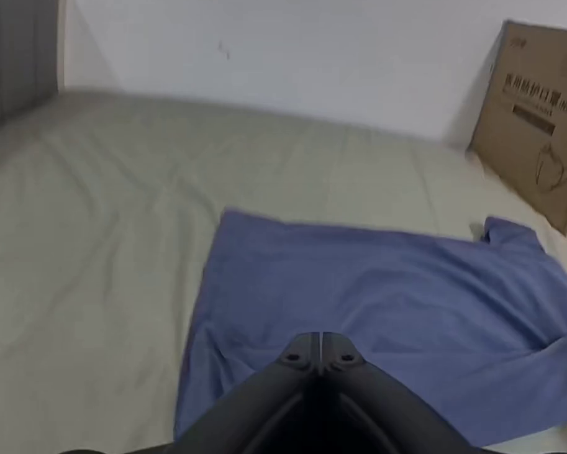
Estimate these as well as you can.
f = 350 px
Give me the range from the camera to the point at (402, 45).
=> 993 mm.
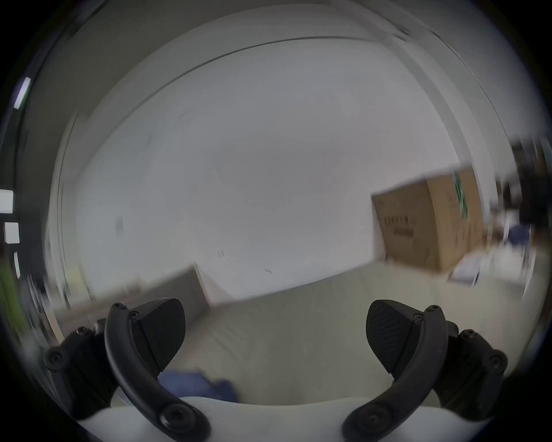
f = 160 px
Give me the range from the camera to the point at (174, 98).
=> 1340 mm.
